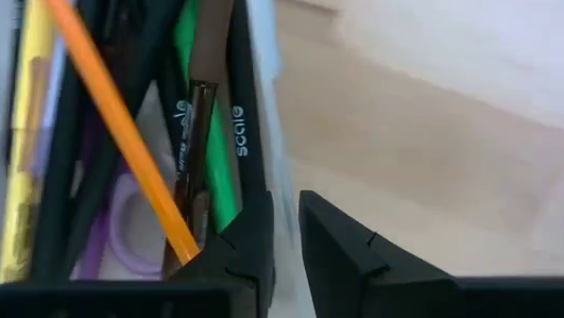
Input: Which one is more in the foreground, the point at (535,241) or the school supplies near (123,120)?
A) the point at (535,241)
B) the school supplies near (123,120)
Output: B) the school supplies near (123,120)
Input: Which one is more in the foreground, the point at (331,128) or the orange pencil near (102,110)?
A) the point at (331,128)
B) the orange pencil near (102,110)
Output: B) the orange pencil near (102,110)
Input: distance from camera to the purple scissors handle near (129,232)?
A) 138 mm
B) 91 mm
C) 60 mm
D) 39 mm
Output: A) 138 mm
